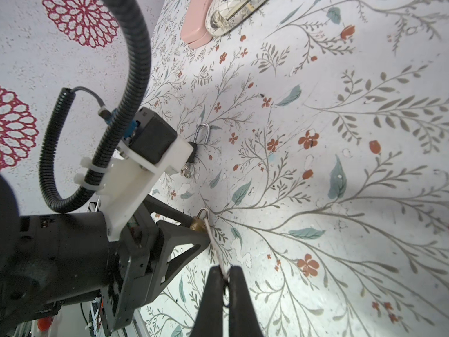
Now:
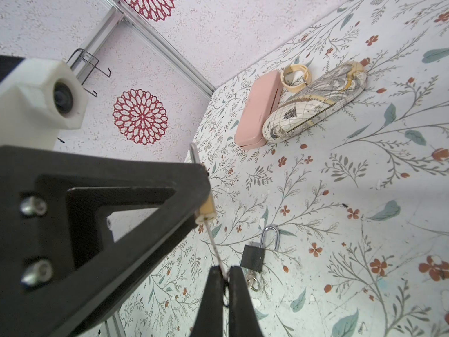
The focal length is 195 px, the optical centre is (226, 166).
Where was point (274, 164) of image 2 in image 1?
[216, 62]
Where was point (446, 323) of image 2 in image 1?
[302, 178]
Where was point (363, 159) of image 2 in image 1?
[287, 45]
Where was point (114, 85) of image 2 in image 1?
out of view
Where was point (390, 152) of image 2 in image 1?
[309, 35]
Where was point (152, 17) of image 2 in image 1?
out of view
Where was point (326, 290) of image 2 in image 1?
[234, 169]
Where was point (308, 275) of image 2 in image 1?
[224, 160]
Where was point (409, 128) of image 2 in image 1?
[333, 5]
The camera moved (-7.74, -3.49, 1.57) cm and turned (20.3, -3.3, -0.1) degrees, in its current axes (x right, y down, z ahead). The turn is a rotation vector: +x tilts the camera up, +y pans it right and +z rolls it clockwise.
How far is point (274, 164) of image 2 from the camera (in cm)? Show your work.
Match in image 1: (216, 62)
Lens distortion: small, but non-square pixels can throw off triangulation
Estimated depth ≈ 32.6 cm
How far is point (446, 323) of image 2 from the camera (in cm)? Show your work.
Match in image 1: (302, 178)
Lens distortion: small, but non-square pixels can throw off triangulation
Estimated depth ≈ 13.4 cm
